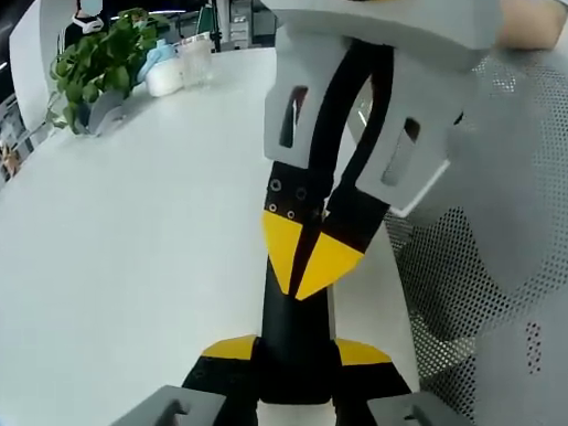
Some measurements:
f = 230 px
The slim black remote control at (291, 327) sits 4.0 inches from the camera.
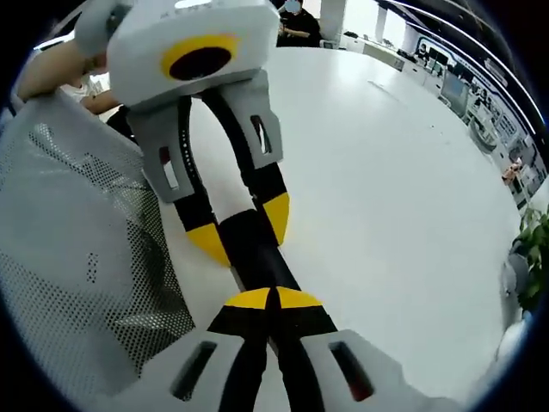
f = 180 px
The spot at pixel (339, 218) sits 6.7 inches from the camera.
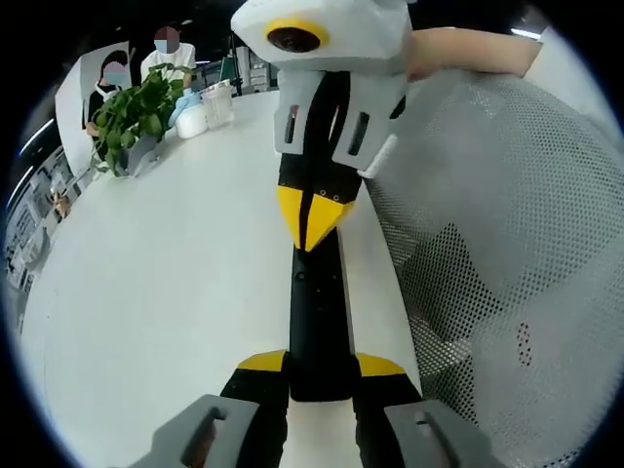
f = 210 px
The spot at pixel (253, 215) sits 8.2 inches from the camera.
